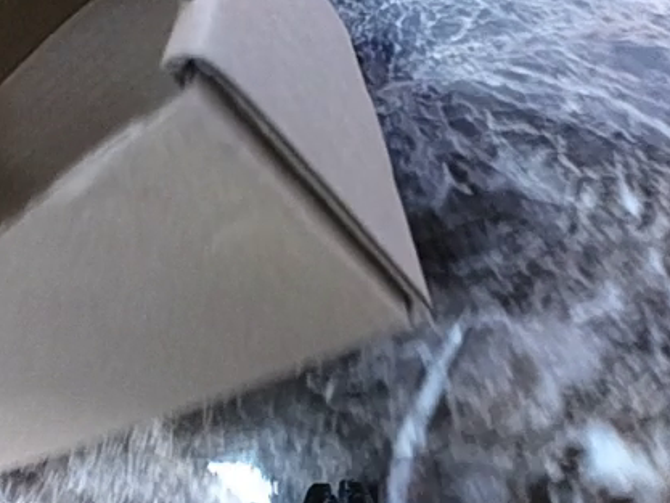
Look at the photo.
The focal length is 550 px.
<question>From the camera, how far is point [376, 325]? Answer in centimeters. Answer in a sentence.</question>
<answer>I'd say 8.2 cm.</answer>
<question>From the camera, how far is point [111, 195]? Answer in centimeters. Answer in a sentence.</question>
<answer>I'd say 5.3 cm.</answer>
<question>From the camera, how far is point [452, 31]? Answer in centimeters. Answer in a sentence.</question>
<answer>I'd say 12.6 cm.</answer>
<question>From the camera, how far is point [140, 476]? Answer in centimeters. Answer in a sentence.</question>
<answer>I'd say 12.7 cm.</answer>
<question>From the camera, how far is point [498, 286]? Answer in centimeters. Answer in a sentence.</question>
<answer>I'd say 10.2 cm.</answer>
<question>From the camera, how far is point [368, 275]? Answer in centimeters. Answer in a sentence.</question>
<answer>I'd say 7.1 cm.</answer>
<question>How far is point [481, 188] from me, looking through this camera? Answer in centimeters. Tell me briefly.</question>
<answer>11.0 cm or so.</answer>
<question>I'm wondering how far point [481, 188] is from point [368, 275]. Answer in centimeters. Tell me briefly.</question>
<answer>Roughly 4.9 cm in a straight line.</answer>
